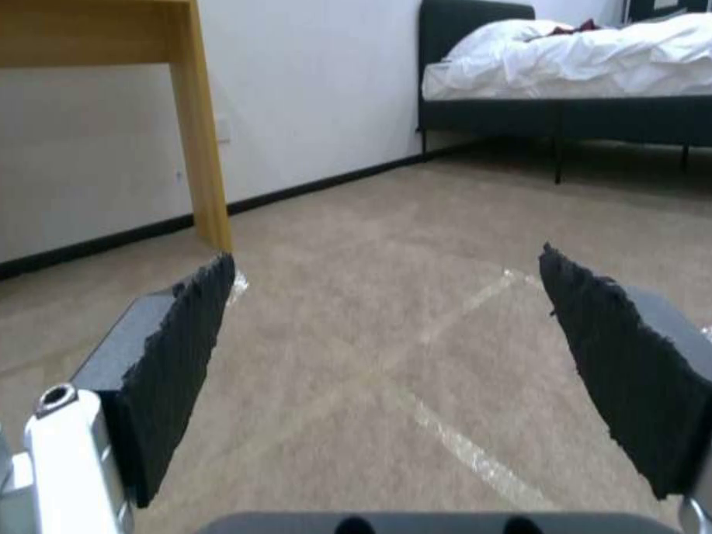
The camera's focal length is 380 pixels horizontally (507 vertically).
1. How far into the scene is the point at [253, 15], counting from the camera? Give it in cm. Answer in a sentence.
Measured from the camera, the point at [253, 15] is 184.6 centimetres away.
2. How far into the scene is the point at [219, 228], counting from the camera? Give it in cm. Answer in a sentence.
Measured from the camera, the point at [219, 228] is 149.4 centimetres away.
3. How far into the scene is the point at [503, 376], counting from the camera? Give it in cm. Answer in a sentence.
Measured from the camera, the point at [503, 376] is 77.8 centimetres away.
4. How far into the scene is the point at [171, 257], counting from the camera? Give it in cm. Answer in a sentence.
Measured from the camera, the point at [171, 257] is 150.5 centimetres away.
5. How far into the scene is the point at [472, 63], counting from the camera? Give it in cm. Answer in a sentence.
Measured from the camera, the point at [472, 63] is 227.1 centimetres away.
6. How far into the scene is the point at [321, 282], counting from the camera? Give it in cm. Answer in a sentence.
Measured from the camera, the point at [321, 282] is 121.6 centimetres away.
